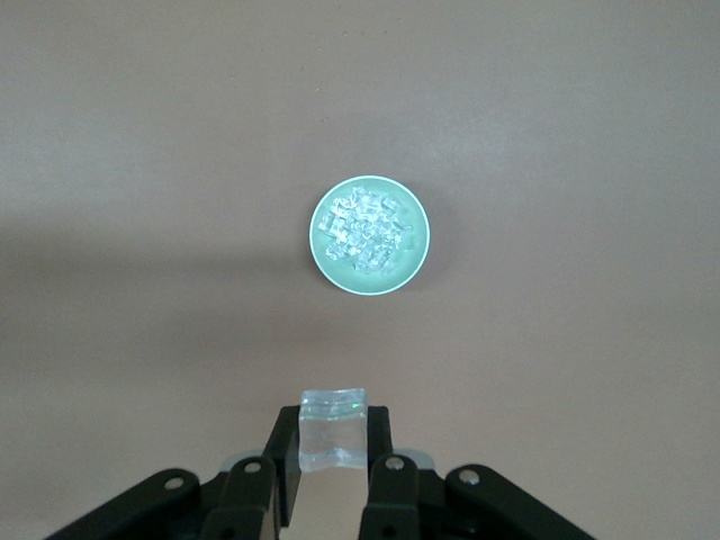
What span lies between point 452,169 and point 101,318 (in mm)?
495

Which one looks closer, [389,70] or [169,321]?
[389,70]

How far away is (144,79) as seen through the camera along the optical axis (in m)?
0.518

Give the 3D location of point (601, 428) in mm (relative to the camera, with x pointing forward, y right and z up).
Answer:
(577, 319, -209)

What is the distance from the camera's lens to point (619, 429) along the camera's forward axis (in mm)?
576

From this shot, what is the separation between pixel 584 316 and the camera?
1.805 ft

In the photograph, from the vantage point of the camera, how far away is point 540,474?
593 mm

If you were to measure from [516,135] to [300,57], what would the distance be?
27.0 centimetres

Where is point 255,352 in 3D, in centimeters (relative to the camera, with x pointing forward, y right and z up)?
(57.5, -14.1, -10.7)

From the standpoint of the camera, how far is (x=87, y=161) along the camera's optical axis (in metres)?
0.538

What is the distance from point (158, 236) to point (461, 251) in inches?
15.13

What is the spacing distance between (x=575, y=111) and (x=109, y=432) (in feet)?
2.422

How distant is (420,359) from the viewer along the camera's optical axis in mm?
569

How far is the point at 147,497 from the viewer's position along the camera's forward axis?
10.3 centimetres

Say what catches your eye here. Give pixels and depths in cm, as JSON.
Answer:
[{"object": "ice", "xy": [365, 228], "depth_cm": 51.1}]

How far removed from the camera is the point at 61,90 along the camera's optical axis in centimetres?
52.4

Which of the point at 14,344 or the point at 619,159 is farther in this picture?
the point at 14,344
